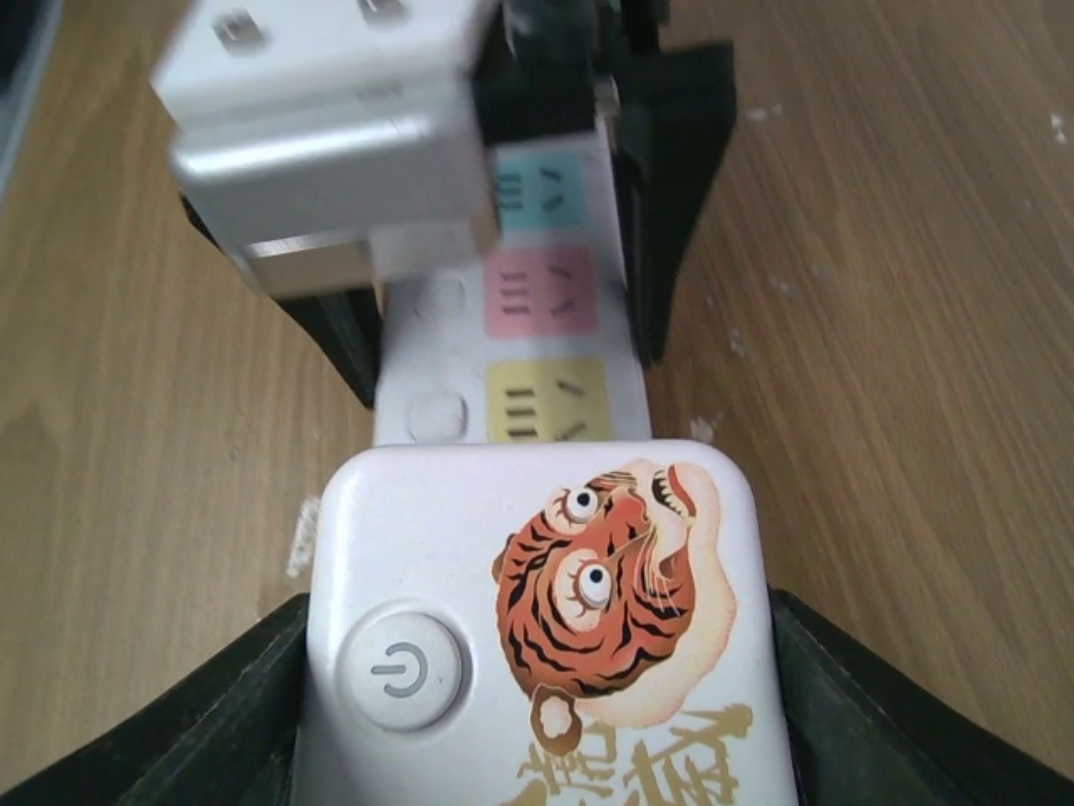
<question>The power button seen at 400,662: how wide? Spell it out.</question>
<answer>fourteen millimetres</answer>
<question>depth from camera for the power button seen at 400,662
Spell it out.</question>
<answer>seventy-three millimetres</answer>
